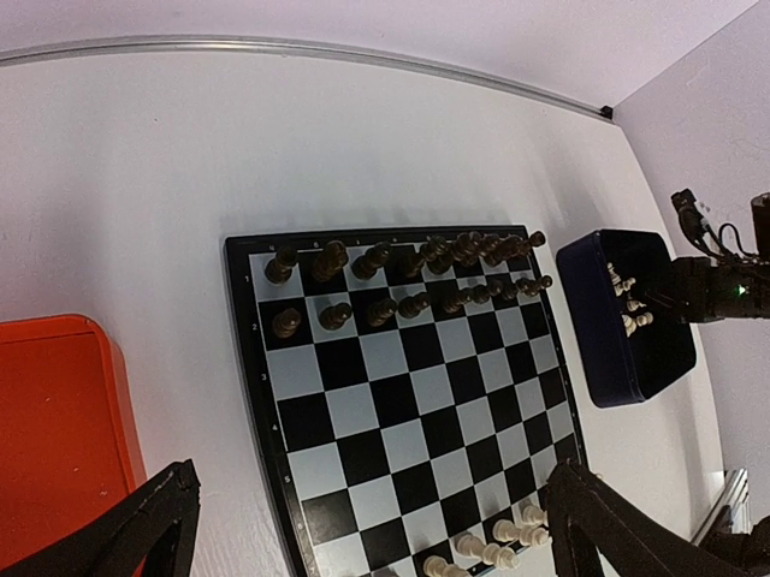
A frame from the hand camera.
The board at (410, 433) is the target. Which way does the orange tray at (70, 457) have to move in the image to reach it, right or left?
Right
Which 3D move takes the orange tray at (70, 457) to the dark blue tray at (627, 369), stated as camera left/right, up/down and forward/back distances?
Right 42.6 cm, then up 2.1 cm, then forward 15.1 cm
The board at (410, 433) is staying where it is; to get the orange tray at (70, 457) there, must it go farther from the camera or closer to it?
Farther
